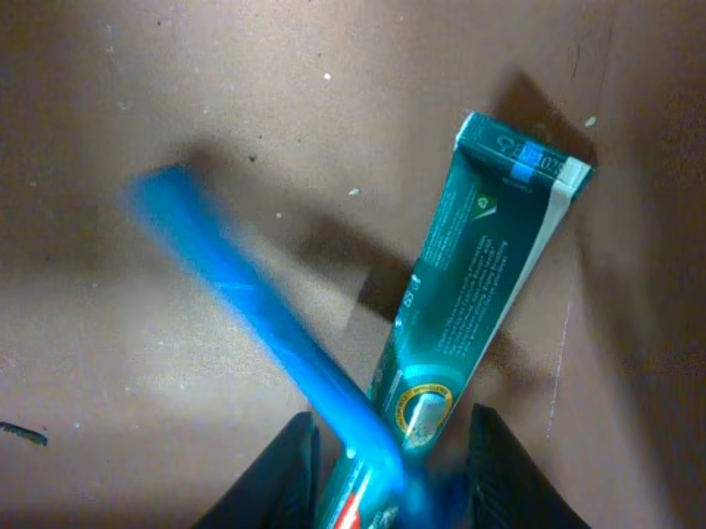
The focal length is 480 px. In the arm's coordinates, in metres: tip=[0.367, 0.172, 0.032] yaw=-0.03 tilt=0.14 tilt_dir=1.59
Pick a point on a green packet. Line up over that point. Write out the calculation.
Green packet: at (515, 182)
Where the gripper would land: (374, 410)
Offset right in the image ≈ 0.027 m
Offset up in the image ≈ 0.049 m
Image right, in the arm's axes = (cos(yaw), sin(yaw)) = (cos(-0.03), sin(-0.03)) = (1.000, -0.030)
Image up, in the arm's axes = (-sin(yaw), cos(yaw)) = (0.030, 1.000)
Move = offset right · image right + offset up · image up = 0.027 · (1.000, -0.030) + 0.049 · (0.030, 1.000) = (0.028, 0.048) m
Target = tip + move = (0.367, 0.172) + (0.028, 0.048) = (0.395, 0.220) m
Distance to move = √(0.028² + 0.048²) = 0.056 m
Lined up already (within 0.02 m)? 0.056 ≥ 0.02, so no
